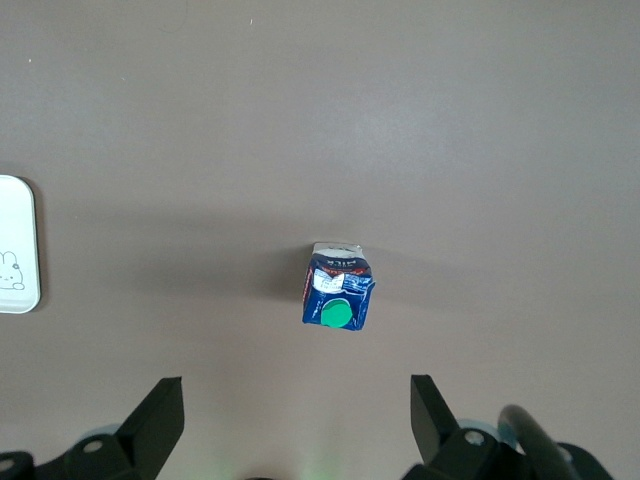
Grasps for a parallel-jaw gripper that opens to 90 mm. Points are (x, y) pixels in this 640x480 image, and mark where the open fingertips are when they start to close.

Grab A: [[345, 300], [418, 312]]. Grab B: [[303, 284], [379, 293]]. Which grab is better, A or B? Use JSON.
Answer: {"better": "B", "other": "finger_hits_object"}

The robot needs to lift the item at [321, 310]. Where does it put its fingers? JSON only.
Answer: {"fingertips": [[300, 290], [373, 315]]}

